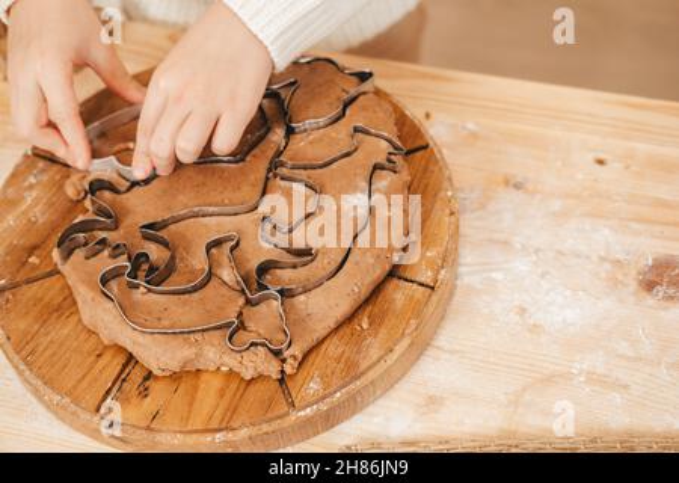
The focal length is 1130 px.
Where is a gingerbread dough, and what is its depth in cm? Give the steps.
Pixel: (242, 234)
Edges: (103, 337), (393, 123)
Size in pixels = √((393 - 103)² + (337 - 123)²) = 360 px
Real size ≈ 22.0 cm
Distance = focal length · real size / size in pixels = 1130 · 22.0 / 360 = 69.1 cm
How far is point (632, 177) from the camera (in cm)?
78.6
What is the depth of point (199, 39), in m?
0.68
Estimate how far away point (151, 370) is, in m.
0.66
